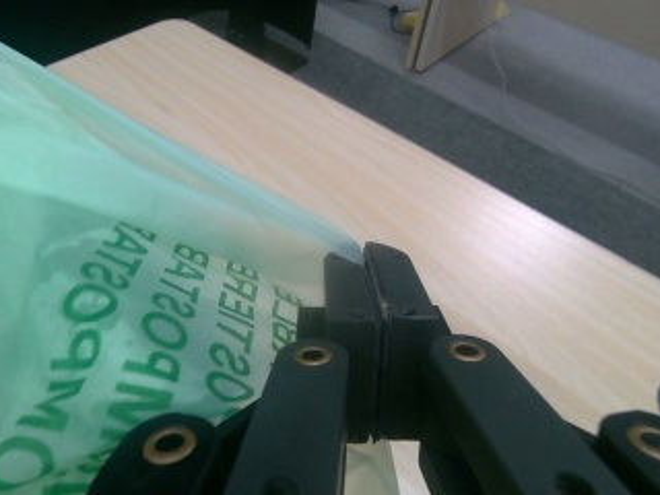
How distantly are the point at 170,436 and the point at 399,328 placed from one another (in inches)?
1.70

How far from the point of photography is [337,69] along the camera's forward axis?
1.618 m

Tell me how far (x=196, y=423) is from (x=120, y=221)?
13.1 centimetres

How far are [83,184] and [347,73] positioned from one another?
1.560 meters

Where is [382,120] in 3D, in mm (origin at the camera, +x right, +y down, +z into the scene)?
(169, -411, 1455)

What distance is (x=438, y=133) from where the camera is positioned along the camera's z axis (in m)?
1.445

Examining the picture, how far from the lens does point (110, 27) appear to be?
126.3cm

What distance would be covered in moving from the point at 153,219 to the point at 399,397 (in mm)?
127

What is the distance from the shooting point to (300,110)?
0.391 m

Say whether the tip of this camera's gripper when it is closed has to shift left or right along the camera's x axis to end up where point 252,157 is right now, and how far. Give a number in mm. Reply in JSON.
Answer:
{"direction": "left", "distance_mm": 67}

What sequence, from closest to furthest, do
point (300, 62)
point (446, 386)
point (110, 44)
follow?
1. point (446, 386)
2. point (110, 44)
3. point (300, 62)

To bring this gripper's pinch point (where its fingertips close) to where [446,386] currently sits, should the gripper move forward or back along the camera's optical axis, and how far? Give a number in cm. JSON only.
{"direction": "back", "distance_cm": 4.5}

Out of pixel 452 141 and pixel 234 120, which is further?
pixel 452 141

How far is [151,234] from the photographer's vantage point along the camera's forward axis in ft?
0.564

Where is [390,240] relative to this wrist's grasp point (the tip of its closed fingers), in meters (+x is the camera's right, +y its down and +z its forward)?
(0.035, -0.012, 0.198)

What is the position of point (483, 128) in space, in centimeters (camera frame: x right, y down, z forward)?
(50.5, -39.1, 148.4)

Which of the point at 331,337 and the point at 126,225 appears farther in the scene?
the point at 126,225

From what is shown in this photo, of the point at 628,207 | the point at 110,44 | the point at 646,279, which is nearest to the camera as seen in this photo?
the point at 646,279

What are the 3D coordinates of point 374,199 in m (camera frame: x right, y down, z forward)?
(0.033, -0.036, 0.334)

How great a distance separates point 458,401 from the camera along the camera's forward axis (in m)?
0.064

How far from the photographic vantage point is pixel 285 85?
41.2cm

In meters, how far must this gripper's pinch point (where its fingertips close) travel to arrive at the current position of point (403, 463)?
0.153

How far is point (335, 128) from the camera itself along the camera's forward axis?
37.9 centimetres

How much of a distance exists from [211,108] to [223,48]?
0.098 m

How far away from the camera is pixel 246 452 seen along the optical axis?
0.176 feet

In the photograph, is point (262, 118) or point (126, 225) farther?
point (262, 118)

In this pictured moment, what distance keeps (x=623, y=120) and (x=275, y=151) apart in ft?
5.507
